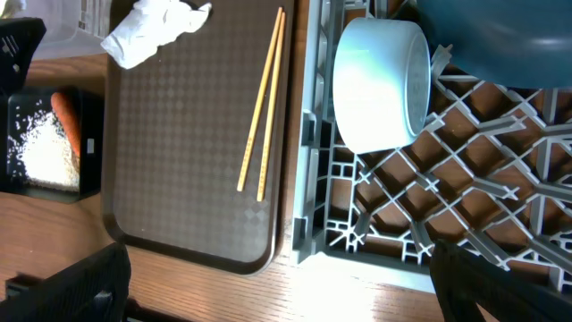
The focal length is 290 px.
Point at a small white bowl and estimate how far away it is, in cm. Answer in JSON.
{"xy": [382, 63], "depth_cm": 20.2}
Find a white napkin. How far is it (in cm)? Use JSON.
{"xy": [159, 19], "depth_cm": 40.4}
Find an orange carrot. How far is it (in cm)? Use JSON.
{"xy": [63, 106], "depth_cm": 47.3}
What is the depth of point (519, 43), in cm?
20.5
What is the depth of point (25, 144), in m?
0.543
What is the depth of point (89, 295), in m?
0.079
